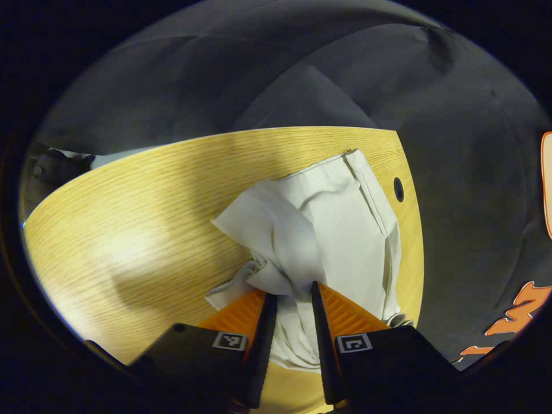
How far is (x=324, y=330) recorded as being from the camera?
6.4 cm

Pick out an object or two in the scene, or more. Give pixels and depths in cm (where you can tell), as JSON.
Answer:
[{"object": "wooden table", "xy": [148, 218], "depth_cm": 9.5}, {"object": "white trousers", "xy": [332, 230]}]

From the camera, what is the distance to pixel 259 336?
59 mm

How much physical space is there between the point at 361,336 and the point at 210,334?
0.060 metres

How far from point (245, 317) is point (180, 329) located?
1.38 inches

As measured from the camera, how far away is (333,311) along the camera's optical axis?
80 millimetres

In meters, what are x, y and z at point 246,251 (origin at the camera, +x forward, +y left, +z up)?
(0.119, 0.020, -0.034)

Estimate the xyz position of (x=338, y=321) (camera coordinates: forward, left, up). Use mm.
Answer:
(69, -28, -63)

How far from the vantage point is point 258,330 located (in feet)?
0.210

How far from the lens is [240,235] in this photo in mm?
112

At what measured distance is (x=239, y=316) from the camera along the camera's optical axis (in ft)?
0.248

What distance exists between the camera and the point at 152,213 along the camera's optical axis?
9.7cm

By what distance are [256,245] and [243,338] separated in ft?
0.222

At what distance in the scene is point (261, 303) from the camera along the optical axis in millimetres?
93
